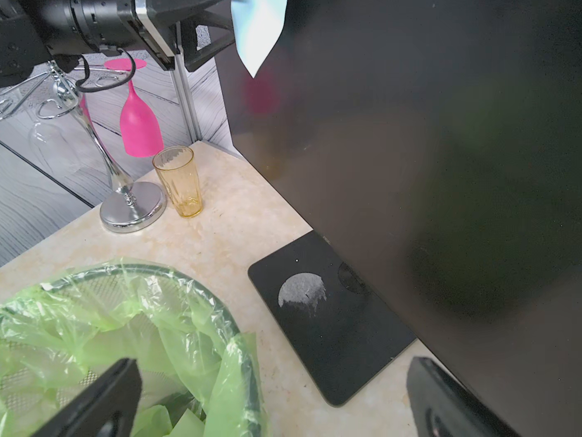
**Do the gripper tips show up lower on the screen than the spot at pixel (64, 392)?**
nope

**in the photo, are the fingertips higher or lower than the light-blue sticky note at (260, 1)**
lower

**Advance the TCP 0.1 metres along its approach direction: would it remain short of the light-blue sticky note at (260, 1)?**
yep

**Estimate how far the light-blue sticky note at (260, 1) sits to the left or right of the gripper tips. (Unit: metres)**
left 0.017 metres

